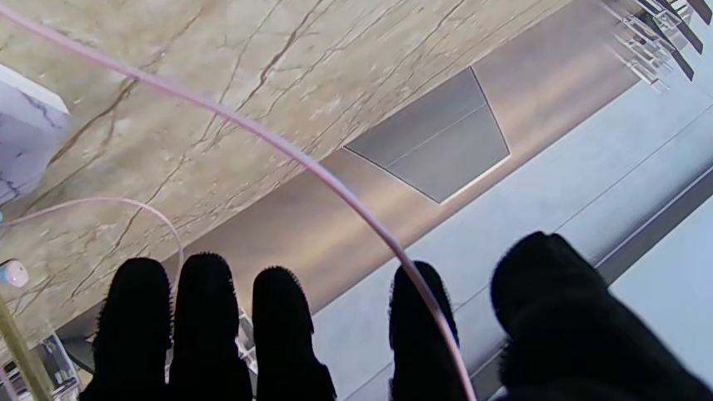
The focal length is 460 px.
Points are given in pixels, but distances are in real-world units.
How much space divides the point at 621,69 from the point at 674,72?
0.093m

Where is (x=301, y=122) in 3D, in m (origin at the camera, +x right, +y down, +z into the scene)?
(-0.046, -0.063, 0.366)

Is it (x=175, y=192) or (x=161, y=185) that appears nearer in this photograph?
(x=161, y=185)

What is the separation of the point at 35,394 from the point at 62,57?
0.395ft

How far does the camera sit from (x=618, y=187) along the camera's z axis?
613 mm

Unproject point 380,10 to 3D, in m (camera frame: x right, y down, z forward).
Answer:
(0.014, -0.122, 0.298)

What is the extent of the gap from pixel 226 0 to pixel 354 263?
0.351m

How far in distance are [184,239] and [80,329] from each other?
15.0 cm

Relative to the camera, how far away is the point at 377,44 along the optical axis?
340 mm

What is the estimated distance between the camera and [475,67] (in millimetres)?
621

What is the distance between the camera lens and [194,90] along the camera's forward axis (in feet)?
0.772

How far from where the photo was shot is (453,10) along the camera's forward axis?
37.8 cm

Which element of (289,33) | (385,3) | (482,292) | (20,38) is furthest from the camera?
(482,292)

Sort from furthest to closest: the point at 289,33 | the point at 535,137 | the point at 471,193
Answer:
the point at 535,137 → the point at 471,193 → the point at 289,33

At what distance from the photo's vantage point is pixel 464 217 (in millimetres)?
555

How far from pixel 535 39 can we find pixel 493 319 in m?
0.391

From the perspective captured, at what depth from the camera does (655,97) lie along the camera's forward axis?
2.231 feet

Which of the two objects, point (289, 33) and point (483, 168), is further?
point (483, 168)

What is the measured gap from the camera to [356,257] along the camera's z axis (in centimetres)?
50.8

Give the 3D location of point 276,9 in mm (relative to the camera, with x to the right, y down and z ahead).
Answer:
(-41, -96, 227)

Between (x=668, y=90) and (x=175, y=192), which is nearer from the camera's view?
(x=175, y=192)

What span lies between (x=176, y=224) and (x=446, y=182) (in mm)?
323

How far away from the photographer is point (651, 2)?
0.786 meters
